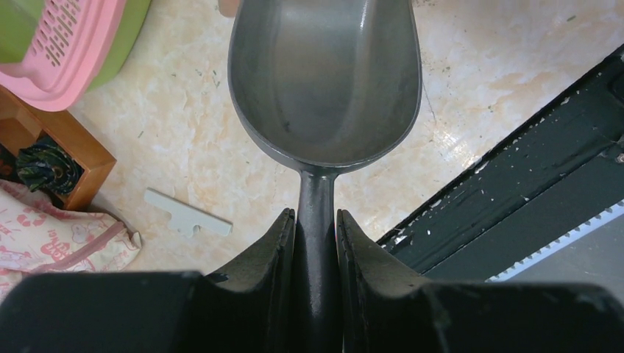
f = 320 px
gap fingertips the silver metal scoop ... 7cm.
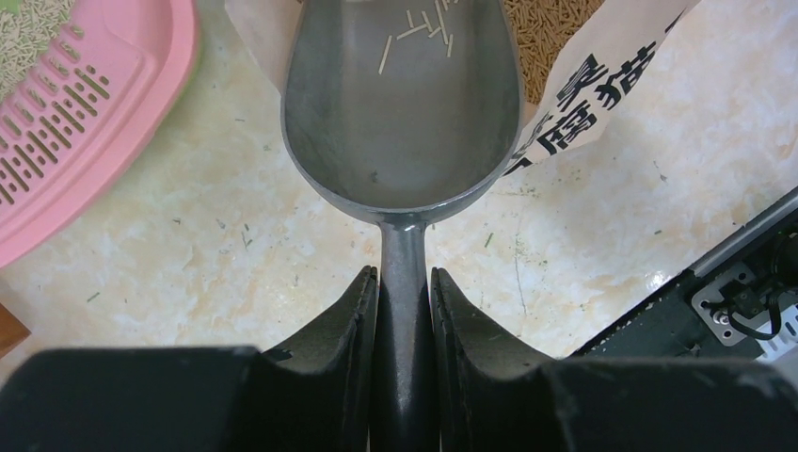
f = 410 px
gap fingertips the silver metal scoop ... 5cm.
